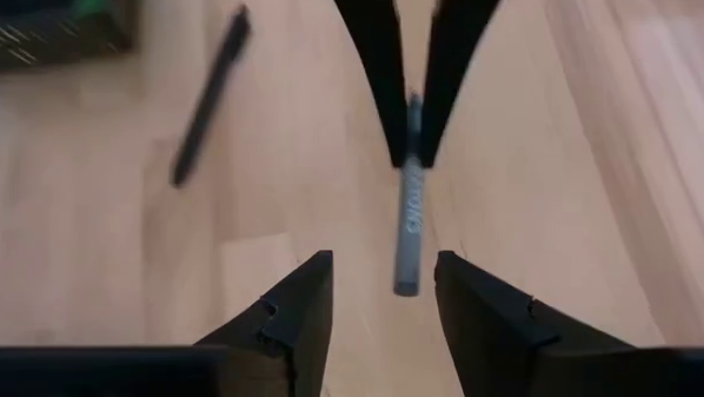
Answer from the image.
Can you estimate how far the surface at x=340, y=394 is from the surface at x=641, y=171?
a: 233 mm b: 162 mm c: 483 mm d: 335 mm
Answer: a
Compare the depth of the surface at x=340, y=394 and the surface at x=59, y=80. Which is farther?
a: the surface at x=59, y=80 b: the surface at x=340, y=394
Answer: a
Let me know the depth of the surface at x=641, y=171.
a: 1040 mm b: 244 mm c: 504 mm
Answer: b
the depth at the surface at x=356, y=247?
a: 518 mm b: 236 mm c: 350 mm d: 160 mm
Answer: b
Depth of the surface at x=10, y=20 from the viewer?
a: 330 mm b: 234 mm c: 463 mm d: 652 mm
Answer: b
